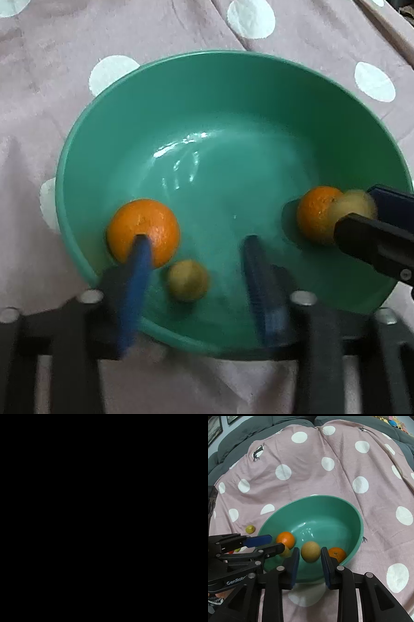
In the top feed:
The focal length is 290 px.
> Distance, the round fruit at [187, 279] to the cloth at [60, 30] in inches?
11.9 inches
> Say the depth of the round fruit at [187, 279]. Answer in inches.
6.3 inches
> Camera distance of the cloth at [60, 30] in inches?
9.9 inches
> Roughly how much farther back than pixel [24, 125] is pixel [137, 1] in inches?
1.7 inches
